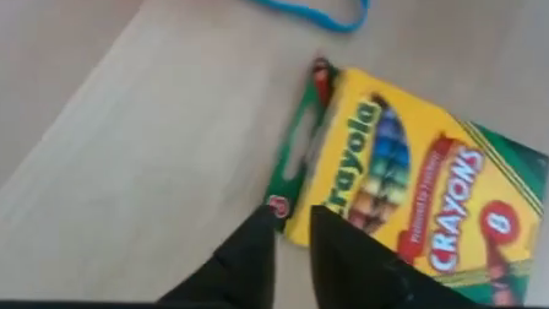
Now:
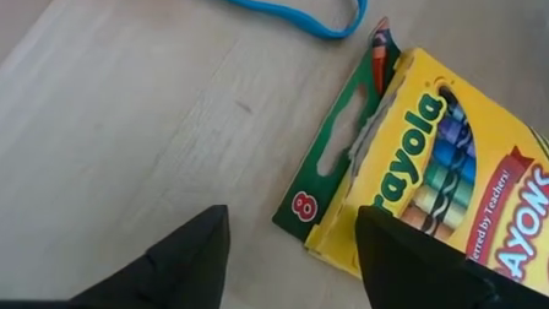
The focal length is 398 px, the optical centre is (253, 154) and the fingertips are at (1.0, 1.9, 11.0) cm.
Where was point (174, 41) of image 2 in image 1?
[224, 33]
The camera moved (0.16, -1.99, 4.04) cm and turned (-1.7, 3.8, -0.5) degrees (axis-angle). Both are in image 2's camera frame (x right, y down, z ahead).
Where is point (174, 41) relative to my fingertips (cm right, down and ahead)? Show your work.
In image 1: (224, 33)
Lens distortion: small
With the camera's turn undone = (224, 33) rotated by (1.7, -3.8, 0.5) degrees = (198, 19)
Disparity in x = 198 − 174 = 24 px
Pixels from centre = 198 − 253 = -55 px
Depth = (focal length × move right − pixels from centre × move ahead) ÷ disparity = (398 × 0.16 − (-55) × 4.04) ÷ 24 = (63.68 − (-222.2)) ÷ 24 = 285.88 ÷ 24 = 11.9 cm
Right of the camera = (x − centre x) × depth ÷ focal length = (174 − 253) × 11.9 ÷ 398 = -2.4 cm
Down from the camera = (y − centre y) × depth ÷ focal length = (41 − 154) × 11.9 ÷ 398 = -3.4 cm
From the fingertips = (right, down, depth) − fingertips = (-2.4, -3.4, 11.9) − (1.0, 1.9, 11.0) = (-3.4, -5.3, 0.9) cm
If I closed now, would that point be between the fingertips? no
